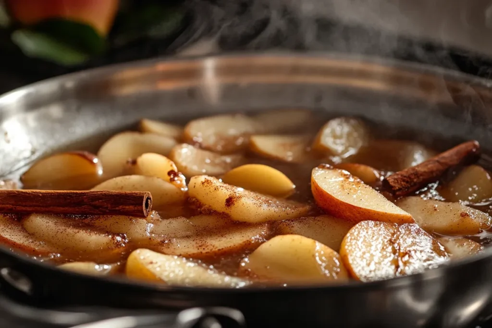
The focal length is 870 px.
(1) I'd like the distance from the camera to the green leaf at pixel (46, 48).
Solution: It's roughly 75 centimeters from the lens.
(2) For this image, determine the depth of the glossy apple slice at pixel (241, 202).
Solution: The depth is 48 centimeters.
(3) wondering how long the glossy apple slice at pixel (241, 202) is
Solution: I'd say 7 centimeters.
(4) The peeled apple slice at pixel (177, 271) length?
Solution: Maybe 6 centimeters.
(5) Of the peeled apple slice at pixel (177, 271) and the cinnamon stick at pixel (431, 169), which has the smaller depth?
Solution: The peeled apple slice, I think.
